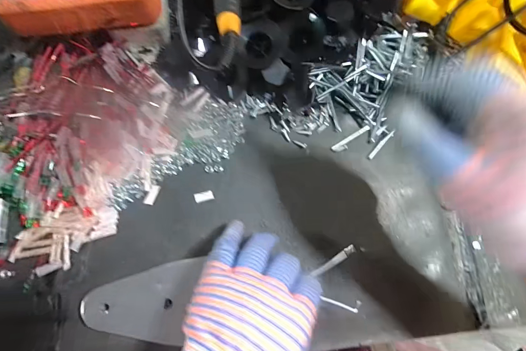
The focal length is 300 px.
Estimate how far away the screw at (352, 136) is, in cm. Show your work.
Opposite edges: (332, 151), (370, 127)
Physical size ≈ 4.6 cm
Size in the image = √((370 − 332)² + (151 − 127)²) = 45 px
Depth = focal length × physical size / size in the image = 300 × 4.6 / 45 = 30.7 cm
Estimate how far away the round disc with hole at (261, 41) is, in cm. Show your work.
Opposite edges: (263, 19), (263, 69)
Physical size ≈ 4.8 cm
Size in the image = 69 − 19 = 50 px
Depth = focal length × physical size / size in the image = 300 × 4.8 / 50 = 28.8 cm
